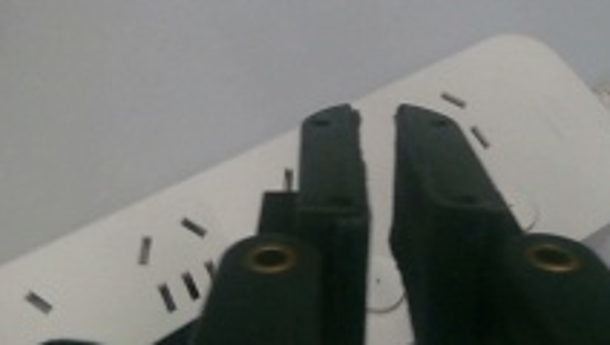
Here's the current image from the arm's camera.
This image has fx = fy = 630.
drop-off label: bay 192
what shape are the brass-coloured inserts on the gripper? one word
Round
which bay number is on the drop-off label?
Bay 192
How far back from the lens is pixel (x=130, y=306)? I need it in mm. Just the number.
161
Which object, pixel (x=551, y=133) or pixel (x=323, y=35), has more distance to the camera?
pixel (x=323, y=35)
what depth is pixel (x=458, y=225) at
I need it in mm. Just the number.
75
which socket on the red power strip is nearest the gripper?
The power strip is white, not red, and the gripper is over its middle.
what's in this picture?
Black gripper fingers hang over a white power strip with dark slots, lying on a plain grey surface.
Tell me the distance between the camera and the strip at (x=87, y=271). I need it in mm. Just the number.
165
